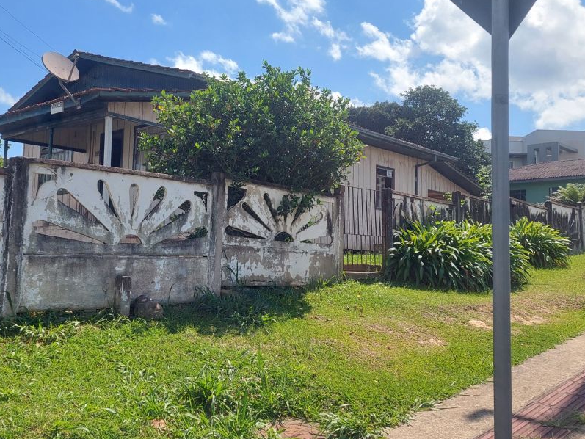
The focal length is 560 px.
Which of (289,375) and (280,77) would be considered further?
(280,77)

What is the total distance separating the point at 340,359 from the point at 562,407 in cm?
173

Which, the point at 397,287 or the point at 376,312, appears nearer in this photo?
the point at 376,312

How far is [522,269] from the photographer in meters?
10.1

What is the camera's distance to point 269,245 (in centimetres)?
713

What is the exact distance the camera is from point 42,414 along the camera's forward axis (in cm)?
311

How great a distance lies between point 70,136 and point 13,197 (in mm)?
8830

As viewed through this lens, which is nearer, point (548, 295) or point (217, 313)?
point (217, 313)

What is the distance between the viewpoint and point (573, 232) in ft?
54.7

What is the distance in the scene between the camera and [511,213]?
48.4 ft

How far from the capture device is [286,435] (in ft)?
11.8

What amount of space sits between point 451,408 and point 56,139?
1169 cm

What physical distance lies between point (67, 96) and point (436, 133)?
24060mm

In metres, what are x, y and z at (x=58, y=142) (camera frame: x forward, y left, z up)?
(13.15, 5.58, 1.83)

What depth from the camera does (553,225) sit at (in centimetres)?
1560

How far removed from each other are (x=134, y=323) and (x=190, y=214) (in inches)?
58.5

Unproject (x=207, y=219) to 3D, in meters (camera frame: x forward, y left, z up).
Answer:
(6.40, 0.98, 0.00)

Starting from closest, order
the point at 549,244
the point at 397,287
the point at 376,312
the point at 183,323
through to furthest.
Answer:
the point at 183,323
the point at 376,312
the point at 397,287
the point at 549,244

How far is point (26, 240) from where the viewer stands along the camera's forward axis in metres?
4.92

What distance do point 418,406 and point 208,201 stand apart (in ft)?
10.8

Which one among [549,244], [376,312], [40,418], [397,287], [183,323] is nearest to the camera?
[40,418]

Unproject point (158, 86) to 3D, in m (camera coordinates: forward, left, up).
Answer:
(12.33, 2.99, 2.94)

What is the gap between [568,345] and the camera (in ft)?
21.2
